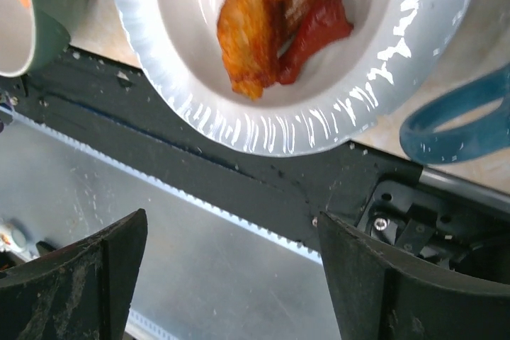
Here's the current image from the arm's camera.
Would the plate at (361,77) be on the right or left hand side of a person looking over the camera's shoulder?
right
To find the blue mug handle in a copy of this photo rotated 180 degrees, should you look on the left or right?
left
